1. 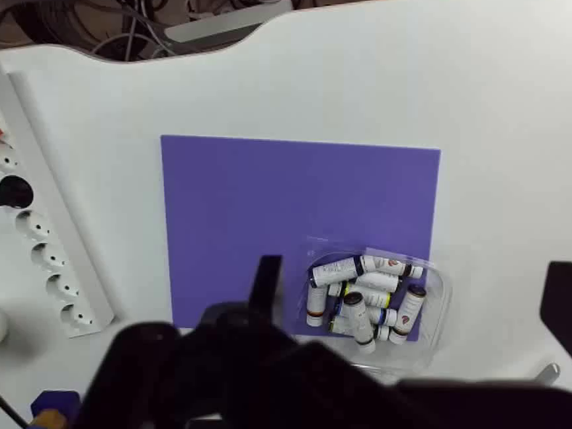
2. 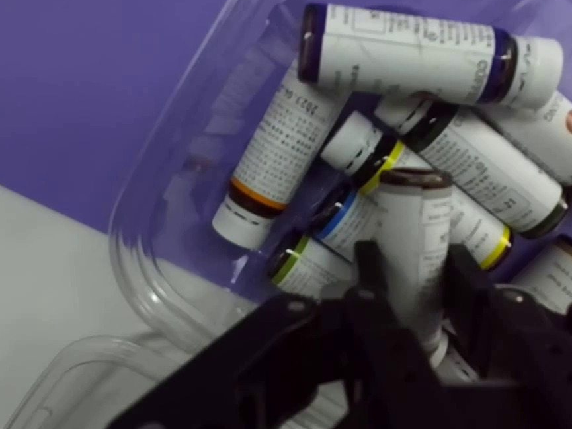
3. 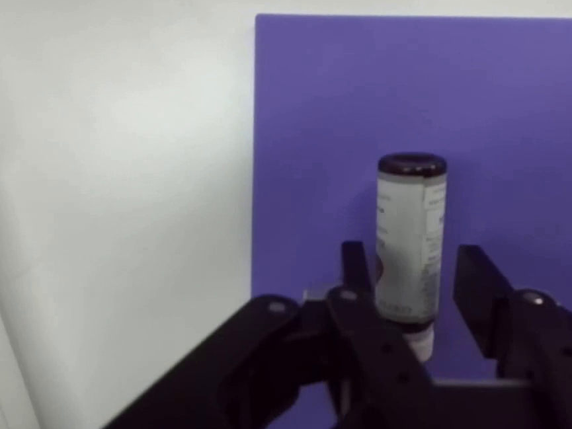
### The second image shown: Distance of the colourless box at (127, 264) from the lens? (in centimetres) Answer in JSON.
{"value_cm": 21.3}

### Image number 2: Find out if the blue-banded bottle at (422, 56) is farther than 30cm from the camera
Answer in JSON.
{"value": false}

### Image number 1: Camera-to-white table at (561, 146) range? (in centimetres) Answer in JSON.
{"value_cm": 53.4}

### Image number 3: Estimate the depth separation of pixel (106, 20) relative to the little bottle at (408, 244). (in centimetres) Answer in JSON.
{"value_cm": 3.5}

